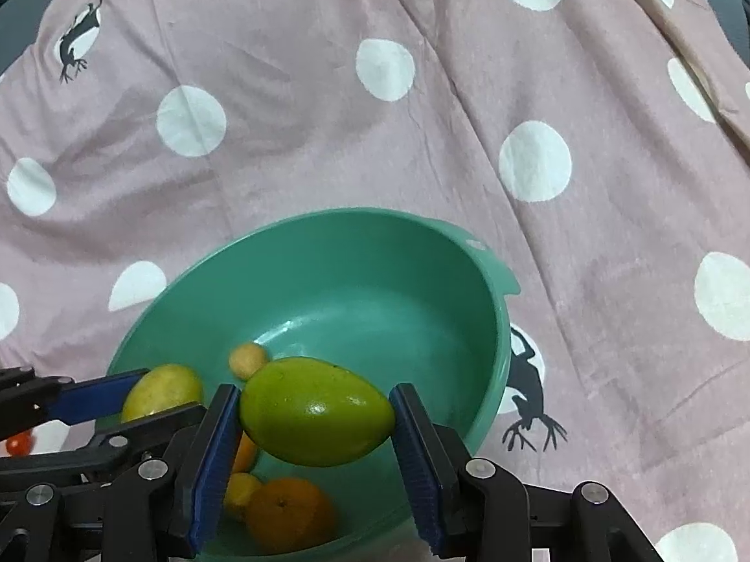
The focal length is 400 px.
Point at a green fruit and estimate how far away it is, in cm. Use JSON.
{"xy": [307, 412], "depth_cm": 10.3}
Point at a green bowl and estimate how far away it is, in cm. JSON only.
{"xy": [393, 298], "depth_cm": 25.4}
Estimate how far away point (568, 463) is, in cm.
16.1
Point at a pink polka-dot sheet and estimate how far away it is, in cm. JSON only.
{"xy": [490, 55], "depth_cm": 29.0}
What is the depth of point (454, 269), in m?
0.193
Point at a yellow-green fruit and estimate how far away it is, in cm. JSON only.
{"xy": [170, 385], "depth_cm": 16.4}
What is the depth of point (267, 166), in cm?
37.2
